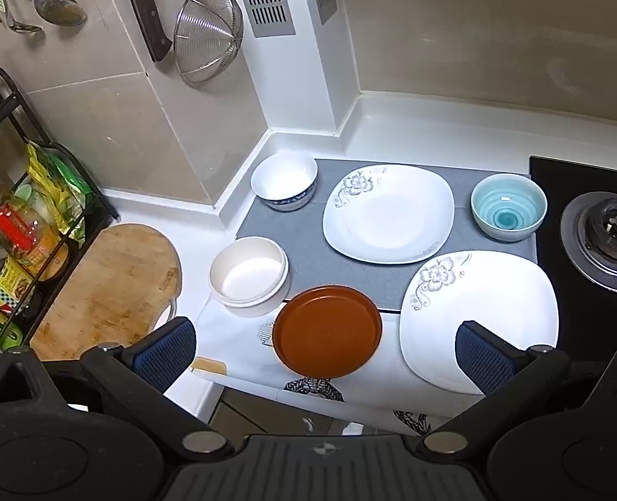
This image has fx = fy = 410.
> So how far away from us is the grey mat at pixel (308, 256) in this picture? Use metres.
The camera is 0.655 m from the grey mat at pixel (308, 256).
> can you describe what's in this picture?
a black two-fingered gripper is over a kitchen counter set with plates and bowls, with a wooden board and a rack on the left and a stove on the right.
> Camera-to-teal bowl at pixel (509, 207) range? Use metres.
Close to 0.613 m.
> What's the distance between the strainer at pixel (206, 34) and the cream bowl at pixel (248, 276)? Use metres.
0.373 m or so.
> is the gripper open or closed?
it's open
> Distance of the white flowered square plate at pixel (388, 212) relative to the point at (1, 126)? Use metres.
Roughly 0.799 m in a straight line.
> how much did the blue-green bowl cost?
can't tell from the photo
